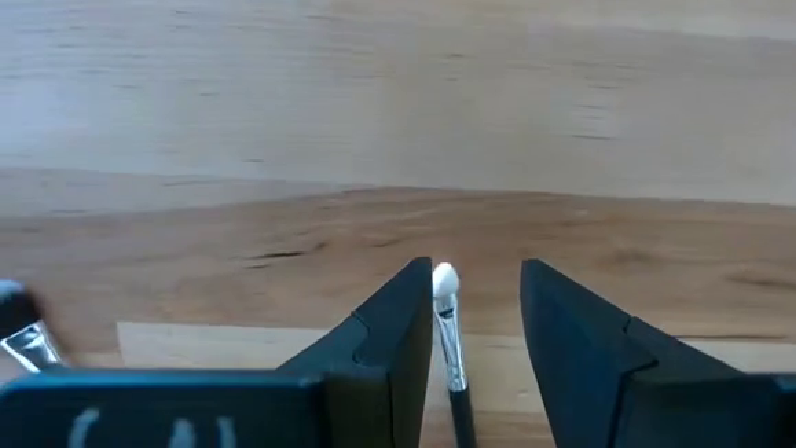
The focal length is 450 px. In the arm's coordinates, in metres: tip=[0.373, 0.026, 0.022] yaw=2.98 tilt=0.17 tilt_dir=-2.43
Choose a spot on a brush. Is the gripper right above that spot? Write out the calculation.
Brush: pixel (444, 276)
Spot straight below the gripper: (471, 257)
Gap right in the image ~ -0.008 m
Gap up in the image ~ -0.005 m
Image right, in the arm's axes = (cos(yaw), sin(yaw)) = (cos(2.98), sin(2.98)) = (-0.987, 0.161)
Image up, in the arm's axes = (-sin(yaw), cos(yaw)) = (-0.161, -0.987)
Move = gap right * image right + gap up * image up = -0.008 * (-0.987, 0.161) + (-0.005) * (-0.161, -0.987) = (0.009, 0.004) m
Goal = tip + move = (0.373, 0.026) + (0.009, 0.004) = (0.382, 0.030) m
Distance to move = sqrt(0.009**2 + 0.004**2) = 0.010 m
Lined up (within 0.02 m)? 0.010 < 0.02, so yes
